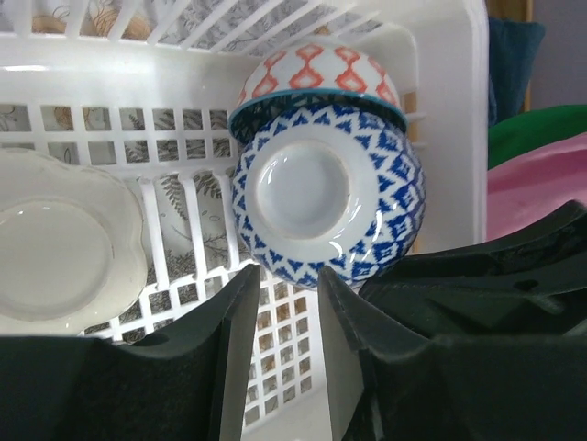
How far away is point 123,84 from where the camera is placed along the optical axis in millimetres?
203

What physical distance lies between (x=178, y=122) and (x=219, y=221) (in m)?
0.071

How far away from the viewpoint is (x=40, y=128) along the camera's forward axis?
184mm

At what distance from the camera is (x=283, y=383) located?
31.5 cm

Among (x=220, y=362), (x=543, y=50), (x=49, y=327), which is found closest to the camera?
(x=220, y=362)

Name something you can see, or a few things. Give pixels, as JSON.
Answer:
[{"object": "orange bowl", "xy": [320, 73]}, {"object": "white dish", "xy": [55, 243]}]

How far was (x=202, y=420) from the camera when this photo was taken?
0.067 meters

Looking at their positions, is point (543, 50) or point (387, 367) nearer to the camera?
point (387, 367)

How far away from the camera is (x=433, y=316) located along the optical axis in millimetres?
155

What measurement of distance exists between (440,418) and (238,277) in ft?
0.318

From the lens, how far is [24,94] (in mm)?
177

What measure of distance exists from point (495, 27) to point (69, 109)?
0.497m

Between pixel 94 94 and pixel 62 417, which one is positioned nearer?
pixel 62 417

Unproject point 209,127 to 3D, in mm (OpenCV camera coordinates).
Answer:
(-58, -64, 238)

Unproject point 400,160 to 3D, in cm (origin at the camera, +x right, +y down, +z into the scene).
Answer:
(5.1, -3.1, 17.6)

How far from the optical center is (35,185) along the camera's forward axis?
17.7 cm

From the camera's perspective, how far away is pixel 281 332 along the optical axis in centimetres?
30.1

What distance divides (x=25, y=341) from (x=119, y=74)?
20.4 cm
